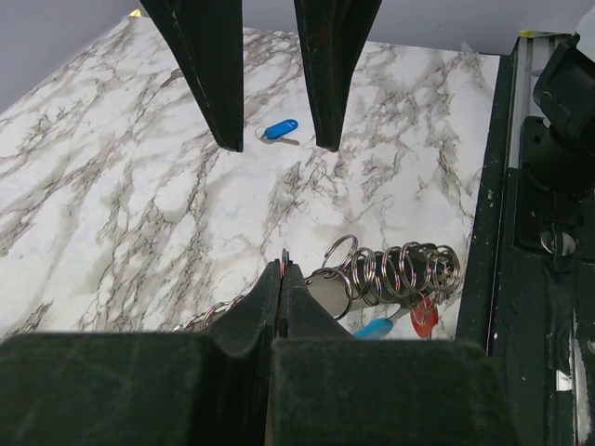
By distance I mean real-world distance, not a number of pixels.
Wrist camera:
the spot at x=218, y=127–the spot at x=395, y=24 distance: 602 millimetres
front-most of the spot at x=395, y=24, the spot at x=109, y=287: the spot at x=109, y=287
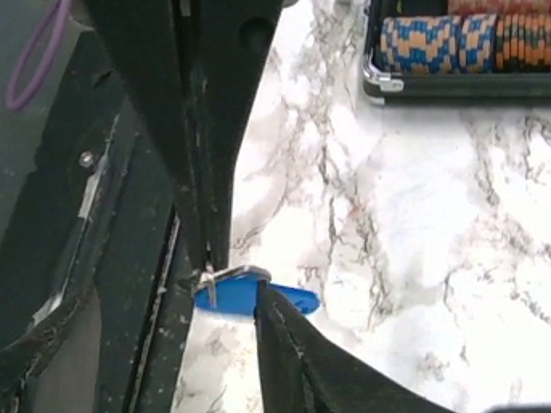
the spot at x=47, y=52–the spot at x=135, y=216 distance: 200 millimetres
front-most of the spot at x=42, y=26, the spot at x=519, y=63: the spot at x=519, y=63
